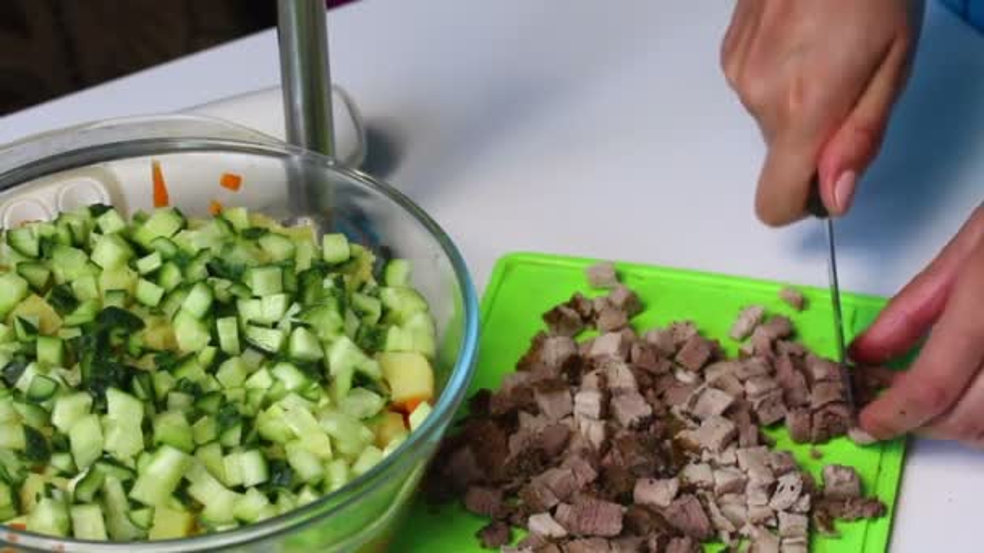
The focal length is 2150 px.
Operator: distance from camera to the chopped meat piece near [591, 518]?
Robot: Roughly 94.8 centimetres.
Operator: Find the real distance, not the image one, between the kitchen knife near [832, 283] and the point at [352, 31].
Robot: ~37.7 centimetres
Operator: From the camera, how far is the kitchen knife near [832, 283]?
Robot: About 104.4 centimetres from the camera.
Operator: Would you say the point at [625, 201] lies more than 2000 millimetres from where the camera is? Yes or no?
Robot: no
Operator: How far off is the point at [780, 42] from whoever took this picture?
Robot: Looks like 107.1 centimetres.
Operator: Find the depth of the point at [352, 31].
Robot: Approximately 128.4 centimetres.
